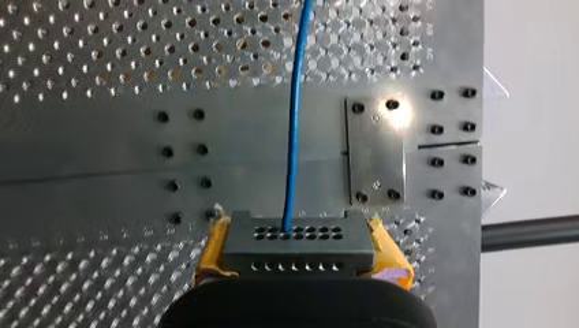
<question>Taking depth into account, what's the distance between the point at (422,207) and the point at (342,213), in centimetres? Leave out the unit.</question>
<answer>7.6</answer>
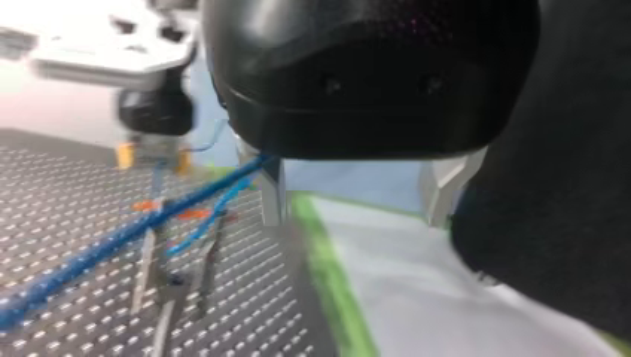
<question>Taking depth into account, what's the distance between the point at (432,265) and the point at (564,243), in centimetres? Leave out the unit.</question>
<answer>17.5</answer>
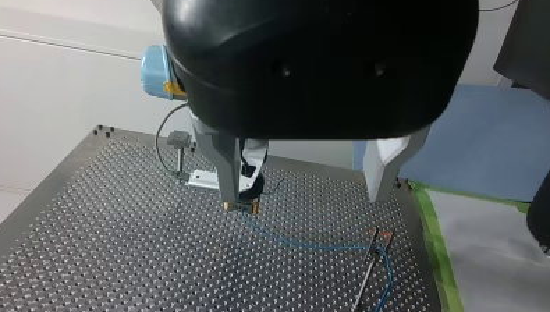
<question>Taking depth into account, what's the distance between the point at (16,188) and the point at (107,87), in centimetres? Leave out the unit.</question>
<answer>68.5</answer>
